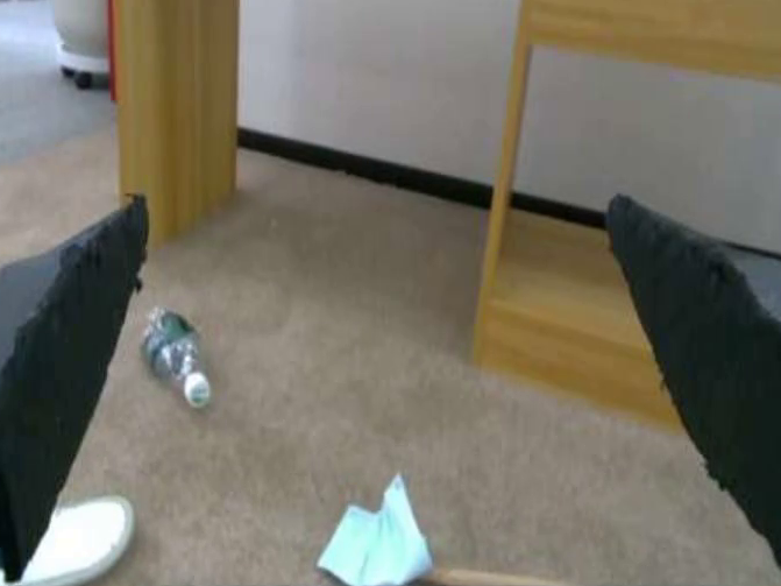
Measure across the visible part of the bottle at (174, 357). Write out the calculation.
True span: about 7.6 cm
Opposite edges: (148, 364), (199, 352)
Span in pixels = sqrt((199 - 148)^2 + (364 - 352)^2) = 52 px
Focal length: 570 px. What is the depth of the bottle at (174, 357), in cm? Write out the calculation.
Depth = focal length * true span / span in pixels = 570 * 7.6 / 52 = 83.3 cm
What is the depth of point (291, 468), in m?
0.689
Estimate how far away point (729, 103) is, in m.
1.193
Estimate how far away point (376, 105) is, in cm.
148.5
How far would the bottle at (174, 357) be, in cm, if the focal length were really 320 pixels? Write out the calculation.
Depth = focal length * true span / span in pixels = 320 * 7.6 / 52 = 46.8 cm
